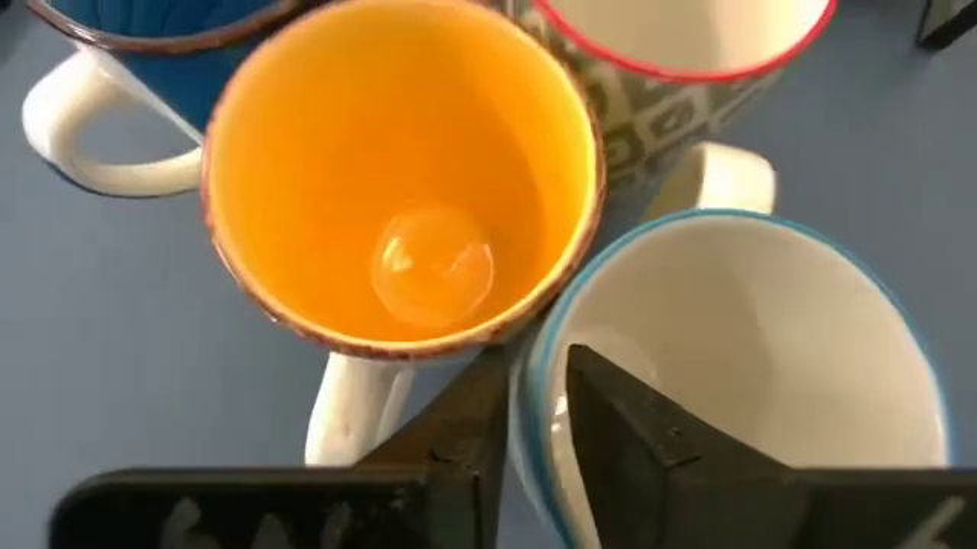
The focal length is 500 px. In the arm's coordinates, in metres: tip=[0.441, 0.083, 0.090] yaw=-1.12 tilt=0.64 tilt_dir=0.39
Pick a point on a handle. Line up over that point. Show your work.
Handle: pixel (77, 92)
Going straight down, the gripper lands at: (538, 365)
Offset right in the picture ≈ -0.119 m
Offset up in the picture ≈ 0.070 m
Picture right, in the arm's axes = (cos(yaw), sin(yaw)) = (cos(-1.12), sin(-1.12)) = (0.436, -0.900)
Picture up, in the arm's axes = (-sin(yaw), cos(yaw)) = (0.900, 0.436)
Move = offset right * picture right + offset up * picture up = -0.119 * (0.436, -0.900) + 0.070 * (0.900, 0.436) = (0.011, 0.138) m
New position = tip + move = (0.441, 0.083) + (0.011, 0.138) = (0.452, 0.221) m
Length of the move = sqrt(0.011^2 + 0.138^2) = 0.138 m
Lined up before the move (within 0.02 m)? 0.138 >= 0.02, so no
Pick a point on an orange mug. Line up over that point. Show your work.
Orange mug: pixel (402, 188)
Going straight down, the gripper lands at: (538, 365)
Offset right in the picture ≈ -0.037 m
Offset up in the picture ≈ 0.057 m
Picture right, in the arm's axes = (cos(yaw), sin(yaw)) = (cos(-1.12), sin(-1.12)) = (0.436, -0.900)
Picture up, in the arm's axes = (-sin(yaw), cos(yaw)) = (0.900, 0.436)
Move = offset right * picture right + offset up * picture up = -0.037 * (0.436, -0.900) + 0.057 * (0.900, 0.436) = (0.035, 0.058) m
New position = tip + move = (0.441, 0.083) + (0.035, 0.058) = (0.476, 0.141) m
Length of the move = sqrt(0.035^2 + 0.058^2) = 0.068 m
Lined up before the move (within 0.02 m)? 0.068 >= 0.02, so no
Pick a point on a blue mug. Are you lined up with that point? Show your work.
Blue mug: pixel (164, 48)
Going straight down, the gripper lands at: (538, 365)
Offset right in the picture ≈ -0.084 m
Offset up in the picture ≈ 0.067 m
Picture right, in the arm's axes = (cos(yaw), sin(yaw)) = (cos(-1.12), sin(-1.12)) = (0.436, -0.900)
Picture up, in the arm's axes = (-sin(yaw), cos(yaw)) = (0.900, 0.436)
Move = offset right * picture right + offset up * picture up = -0.084 * (0.436, -0.900) + 0.067 * (0.900, 0.436) = (0.024, 0.105) m
New position = tip + move = (0.441, 0.083) + (0.024, 0.105) = (0.465, 0.188) m
Length of the move = sqrt(0.024^2 + 0.105^2) = 0.108 m
Lined up (within 0.02 m)? 0.108 >= 0.02, so no
